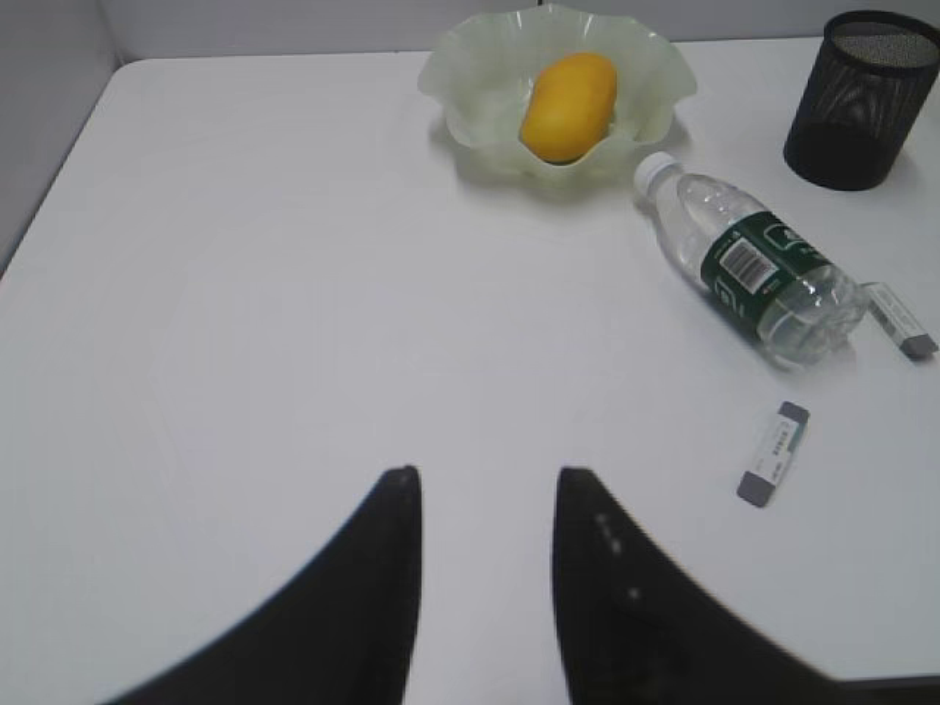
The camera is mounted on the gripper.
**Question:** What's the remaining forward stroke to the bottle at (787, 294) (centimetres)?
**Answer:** 29.1

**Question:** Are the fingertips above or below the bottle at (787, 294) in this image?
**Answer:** below

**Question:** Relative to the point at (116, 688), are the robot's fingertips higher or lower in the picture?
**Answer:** higher

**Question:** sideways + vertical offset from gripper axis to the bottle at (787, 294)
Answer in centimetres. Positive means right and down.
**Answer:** 17.5, 5.4

